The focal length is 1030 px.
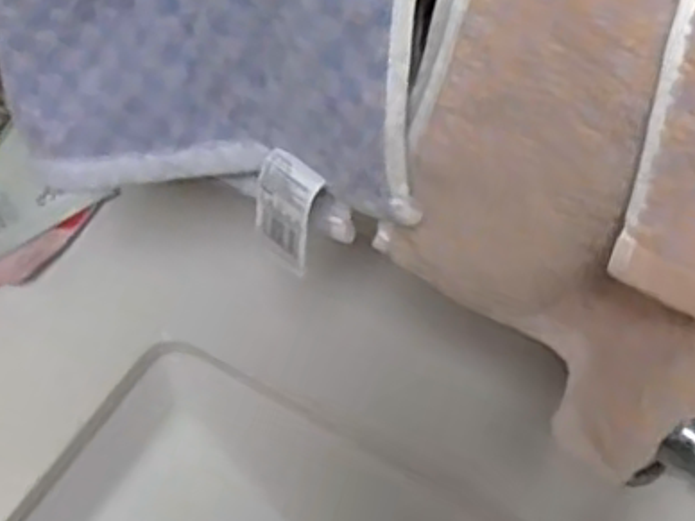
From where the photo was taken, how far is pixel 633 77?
11.39 inches

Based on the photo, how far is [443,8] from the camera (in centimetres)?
31.1

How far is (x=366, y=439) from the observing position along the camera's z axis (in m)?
0.645

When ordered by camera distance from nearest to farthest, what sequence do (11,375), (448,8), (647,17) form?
(647,17) → (448,8) → (11,375)

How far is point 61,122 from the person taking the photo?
0.404 metres

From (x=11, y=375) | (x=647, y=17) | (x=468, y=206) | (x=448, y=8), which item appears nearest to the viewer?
(x=647, y=17)

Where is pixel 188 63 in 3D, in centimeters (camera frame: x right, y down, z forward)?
(-6.1, -7.5, 38.4)

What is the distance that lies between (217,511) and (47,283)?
17.4cm

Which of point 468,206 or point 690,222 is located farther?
point 468,206

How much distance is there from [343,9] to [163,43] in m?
0.092

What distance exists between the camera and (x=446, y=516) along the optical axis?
2.101 feet

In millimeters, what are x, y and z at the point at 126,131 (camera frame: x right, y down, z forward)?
(-88, -51, 401)

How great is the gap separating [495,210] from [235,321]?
0.973 ft

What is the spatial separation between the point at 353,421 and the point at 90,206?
208 millimetres

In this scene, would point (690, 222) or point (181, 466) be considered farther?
point (181, 466)

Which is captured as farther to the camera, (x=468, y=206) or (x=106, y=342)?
(x=106, y=342)

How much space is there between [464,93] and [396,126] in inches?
1.02

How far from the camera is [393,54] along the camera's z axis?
0.318 meters

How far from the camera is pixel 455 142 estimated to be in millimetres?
340

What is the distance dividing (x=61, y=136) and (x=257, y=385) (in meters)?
0.272

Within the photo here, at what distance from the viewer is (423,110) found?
1.109 feet

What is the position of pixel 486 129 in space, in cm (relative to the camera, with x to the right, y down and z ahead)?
(4.4, -4.3, 33.3)

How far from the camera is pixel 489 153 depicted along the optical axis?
1.116 ft
